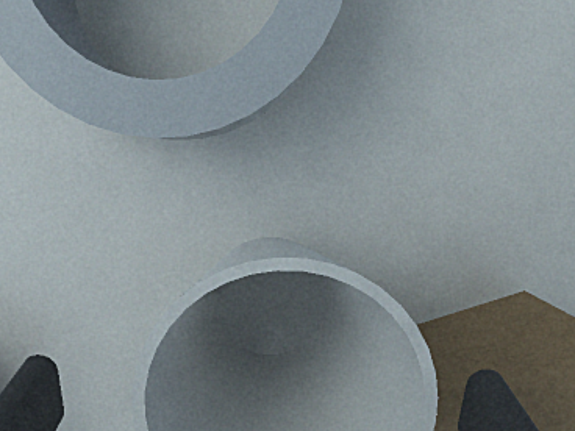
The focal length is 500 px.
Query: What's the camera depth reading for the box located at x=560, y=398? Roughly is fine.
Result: about 155 millimeters
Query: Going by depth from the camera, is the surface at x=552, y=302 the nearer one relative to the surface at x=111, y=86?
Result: no
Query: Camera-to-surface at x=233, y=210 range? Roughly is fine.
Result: about 195 millimeters
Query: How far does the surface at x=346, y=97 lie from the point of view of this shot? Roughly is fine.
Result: about 193 millimeters
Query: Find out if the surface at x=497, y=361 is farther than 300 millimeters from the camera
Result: no
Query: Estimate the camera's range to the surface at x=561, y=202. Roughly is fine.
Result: about 205 millimeters
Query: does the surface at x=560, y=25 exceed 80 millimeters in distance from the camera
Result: yes
